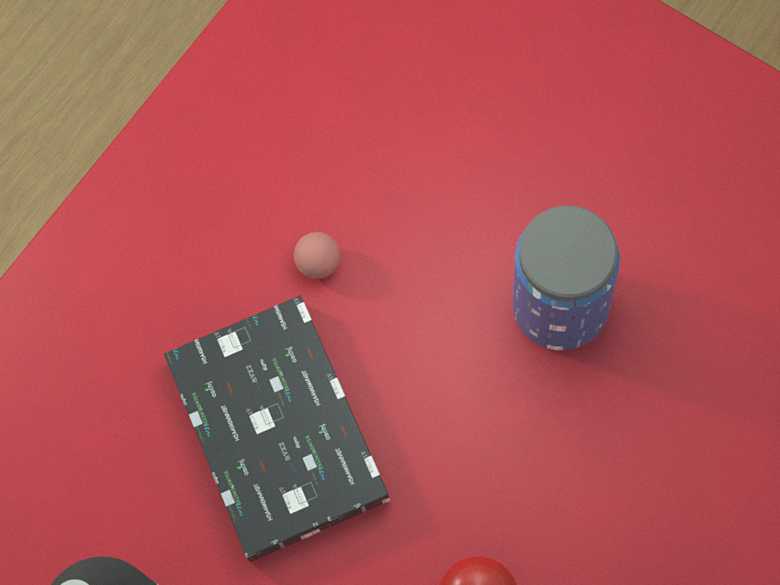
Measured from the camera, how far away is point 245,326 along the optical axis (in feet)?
4.93

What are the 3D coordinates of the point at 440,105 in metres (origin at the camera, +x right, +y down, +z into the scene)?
(0.049, -0.179, 1.591)

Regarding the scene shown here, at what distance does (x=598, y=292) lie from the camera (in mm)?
1382

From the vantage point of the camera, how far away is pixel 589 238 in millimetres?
1380

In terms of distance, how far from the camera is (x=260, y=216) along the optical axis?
1.57m

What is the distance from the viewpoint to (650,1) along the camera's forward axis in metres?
1.61

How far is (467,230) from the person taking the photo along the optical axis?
1.55 metres

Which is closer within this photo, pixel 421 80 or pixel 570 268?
pixel 570 268

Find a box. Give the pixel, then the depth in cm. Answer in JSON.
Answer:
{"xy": [276, 428], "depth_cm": 147.0}

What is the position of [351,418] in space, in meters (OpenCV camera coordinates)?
(-0.034, 0.112, 1.469)

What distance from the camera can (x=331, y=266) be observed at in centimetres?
151.5

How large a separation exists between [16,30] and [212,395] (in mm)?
1401

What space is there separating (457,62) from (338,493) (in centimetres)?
44.1

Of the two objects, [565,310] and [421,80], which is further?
[421,80]

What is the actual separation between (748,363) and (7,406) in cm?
67.6

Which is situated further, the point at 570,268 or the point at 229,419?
the point at 229,419

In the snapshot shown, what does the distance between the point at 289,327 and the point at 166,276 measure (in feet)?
0.45

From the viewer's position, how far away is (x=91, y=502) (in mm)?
1488
